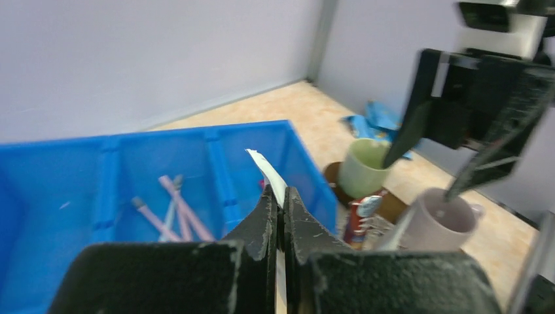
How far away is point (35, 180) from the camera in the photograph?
1.414ft

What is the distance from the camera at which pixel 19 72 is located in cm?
45.4

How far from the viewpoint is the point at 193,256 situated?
3.3 centimetres

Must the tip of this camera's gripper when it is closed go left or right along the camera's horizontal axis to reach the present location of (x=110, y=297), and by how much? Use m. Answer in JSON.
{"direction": "left", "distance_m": 0.018}

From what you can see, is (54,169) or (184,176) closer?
(54,169)

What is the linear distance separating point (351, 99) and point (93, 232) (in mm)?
783

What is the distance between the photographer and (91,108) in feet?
1.848

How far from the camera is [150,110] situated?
65.1 cm

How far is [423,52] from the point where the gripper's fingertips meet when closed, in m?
0.221

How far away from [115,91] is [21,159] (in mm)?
222

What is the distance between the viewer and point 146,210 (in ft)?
1.514

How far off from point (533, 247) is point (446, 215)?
0.245 m

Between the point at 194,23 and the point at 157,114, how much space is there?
0.743ft

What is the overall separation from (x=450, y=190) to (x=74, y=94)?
0.624 meters

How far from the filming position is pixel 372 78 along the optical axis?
32.71 inches

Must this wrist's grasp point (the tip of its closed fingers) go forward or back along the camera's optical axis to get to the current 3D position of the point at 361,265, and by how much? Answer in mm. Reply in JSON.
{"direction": "back", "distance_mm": 117}

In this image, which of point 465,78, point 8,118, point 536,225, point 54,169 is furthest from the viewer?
point 536,225

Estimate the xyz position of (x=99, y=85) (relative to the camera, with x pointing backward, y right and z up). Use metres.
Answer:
(-0.546, -0.356, 0.140)

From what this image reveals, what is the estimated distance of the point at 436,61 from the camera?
268mm

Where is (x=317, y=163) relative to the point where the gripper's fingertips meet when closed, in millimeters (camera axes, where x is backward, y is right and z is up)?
(-489, 80, 4)

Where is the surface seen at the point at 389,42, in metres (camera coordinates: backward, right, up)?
(-0.755, 0.289, 0.307)

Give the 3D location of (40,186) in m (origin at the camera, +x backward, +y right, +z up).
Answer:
(-0.441, -0.382, -0.047)

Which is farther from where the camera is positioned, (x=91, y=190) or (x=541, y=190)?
(x=541, y=190)

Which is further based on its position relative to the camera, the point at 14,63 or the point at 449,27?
the point at 449,27

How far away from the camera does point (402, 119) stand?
0.285 metres

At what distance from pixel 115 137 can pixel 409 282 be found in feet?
1.620

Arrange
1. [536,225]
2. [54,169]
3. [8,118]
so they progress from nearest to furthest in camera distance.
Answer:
[54,169] → [8,118] → [536,225]
